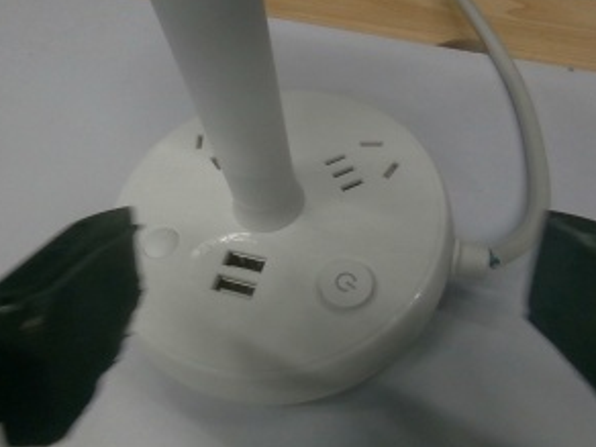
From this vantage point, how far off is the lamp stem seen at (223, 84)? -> It's 100 millimeters away.
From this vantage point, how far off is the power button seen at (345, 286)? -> It's 127 millimeters away.
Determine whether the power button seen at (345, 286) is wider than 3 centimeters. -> No.
